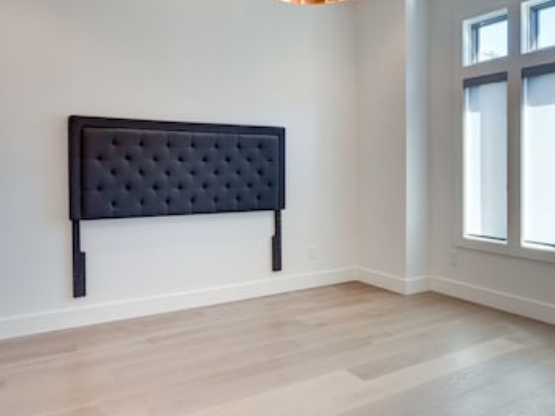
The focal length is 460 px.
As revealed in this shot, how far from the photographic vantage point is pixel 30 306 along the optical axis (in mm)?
3215

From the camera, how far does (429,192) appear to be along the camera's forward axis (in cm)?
443

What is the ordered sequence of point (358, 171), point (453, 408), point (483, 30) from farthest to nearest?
point (358, 171) > point (483, 30) > point (453, 408)

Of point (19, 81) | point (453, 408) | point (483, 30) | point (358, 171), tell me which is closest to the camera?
point (453, 408)

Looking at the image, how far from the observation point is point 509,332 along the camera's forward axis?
11.2 feet

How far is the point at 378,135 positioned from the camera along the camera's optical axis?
4.47 meters

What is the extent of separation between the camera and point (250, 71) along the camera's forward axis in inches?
158

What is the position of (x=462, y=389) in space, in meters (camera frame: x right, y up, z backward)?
(0.98, -0.95, -2.57)

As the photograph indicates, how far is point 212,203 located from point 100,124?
3.61ft

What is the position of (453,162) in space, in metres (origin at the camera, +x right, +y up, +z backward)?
(1.59, 0.43, -4.20)

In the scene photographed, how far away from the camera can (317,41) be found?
4.38 meters

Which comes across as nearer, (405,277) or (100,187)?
(100,187)

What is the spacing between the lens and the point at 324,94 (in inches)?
176

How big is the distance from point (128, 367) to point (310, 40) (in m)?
3.26

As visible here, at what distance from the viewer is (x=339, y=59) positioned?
4.54 m

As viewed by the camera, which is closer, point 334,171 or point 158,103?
point 158,103

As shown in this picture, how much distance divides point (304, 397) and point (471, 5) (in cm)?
348

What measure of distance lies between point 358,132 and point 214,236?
74.1 inches

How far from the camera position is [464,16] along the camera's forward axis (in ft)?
13.1

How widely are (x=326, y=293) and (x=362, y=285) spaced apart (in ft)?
1.60

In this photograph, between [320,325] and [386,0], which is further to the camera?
[386,0]

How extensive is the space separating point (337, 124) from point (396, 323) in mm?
2017

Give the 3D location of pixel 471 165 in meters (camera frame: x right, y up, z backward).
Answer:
(1.73, 0.40, -4.12)
